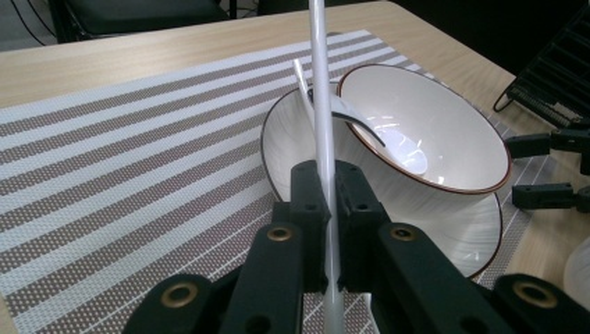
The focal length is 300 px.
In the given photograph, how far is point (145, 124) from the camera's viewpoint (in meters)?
0.222

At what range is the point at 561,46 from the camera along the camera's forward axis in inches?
12.95

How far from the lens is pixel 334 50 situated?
0.377 meters

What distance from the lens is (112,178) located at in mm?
187

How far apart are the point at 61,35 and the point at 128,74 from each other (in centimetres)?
62.3

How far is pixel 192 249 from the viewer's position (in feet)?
0.564

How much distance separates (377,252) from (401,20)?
55.1 centimetres

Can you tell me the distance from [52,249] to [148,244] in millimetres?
45

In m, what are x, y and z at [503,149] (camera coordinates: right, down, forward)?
(0.132, -0.011, 0.191)

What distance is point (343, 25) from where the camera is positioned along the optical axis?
1.431 feet

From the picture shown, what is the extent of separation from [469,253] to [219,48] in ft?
0.948

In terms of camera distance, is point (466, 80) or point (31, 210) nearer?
point (31, 210)

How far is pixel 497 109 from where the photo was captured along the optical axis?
389 millimetres

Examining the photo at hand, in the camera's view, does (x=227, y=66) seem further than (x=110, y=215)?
Yes

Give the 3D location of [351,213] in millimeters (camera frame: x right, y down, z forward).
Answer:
(14, 12, 77)

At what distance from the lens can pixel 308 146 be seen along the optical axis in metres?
0.245

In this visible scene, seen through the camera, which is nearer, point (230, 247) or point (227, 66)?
point (230, 247)

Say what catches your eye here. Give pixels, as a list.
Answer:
- white chopstick (320,105)
